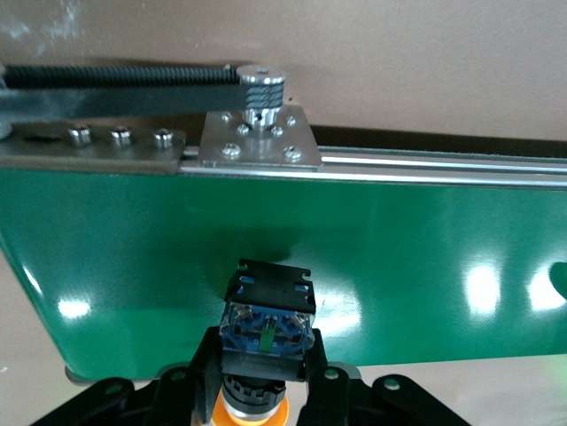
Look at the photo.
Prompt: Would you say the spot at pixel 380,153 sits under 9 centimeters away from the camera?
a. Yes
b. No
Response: b

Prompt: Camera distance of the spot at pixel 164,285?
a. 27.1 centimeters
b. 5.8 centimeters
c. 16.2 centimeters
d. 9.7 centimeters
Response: c

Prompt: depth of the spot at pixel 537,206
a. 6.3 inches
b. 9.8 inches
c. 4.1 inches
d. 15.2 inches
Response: a

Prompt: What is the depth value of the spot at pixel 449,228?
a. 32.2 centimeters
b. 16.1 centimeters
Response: b

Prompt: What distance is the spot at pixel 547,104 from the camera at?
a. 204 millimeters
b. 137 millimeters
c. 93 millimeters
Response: a

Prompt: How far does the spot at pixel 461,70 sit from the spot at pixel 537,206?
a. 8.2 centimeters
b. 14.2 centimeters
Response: a

